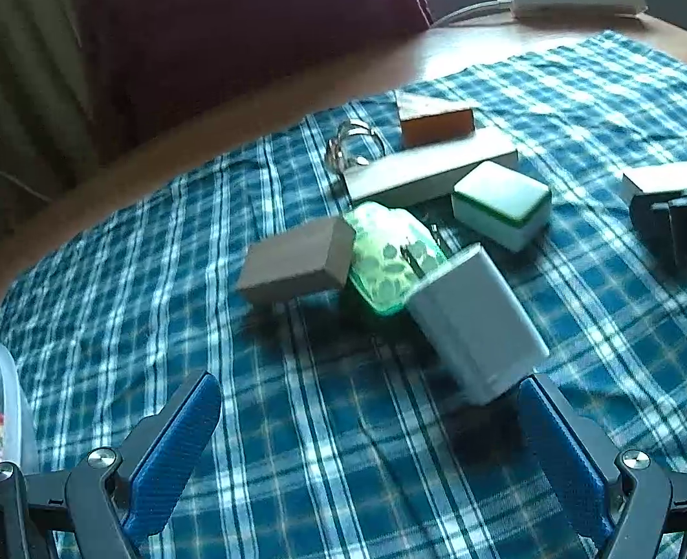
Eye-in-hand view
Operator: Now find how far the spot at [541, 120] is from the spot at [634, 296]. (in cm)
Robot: 14.3 centimetres.
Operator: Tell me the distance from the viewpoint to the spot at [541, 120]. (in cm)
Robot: 22.1 centimetres.
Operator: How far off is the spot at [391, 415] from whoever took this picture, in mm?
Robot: 136 millimetres.
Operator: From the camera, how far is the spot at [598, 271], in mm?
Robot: 145 millimetres.
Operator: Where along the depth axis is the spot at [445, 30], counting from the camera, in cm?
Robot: 40.4 centimetres.
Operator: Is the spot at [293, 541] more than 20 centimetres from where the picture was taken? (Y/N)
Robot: N.
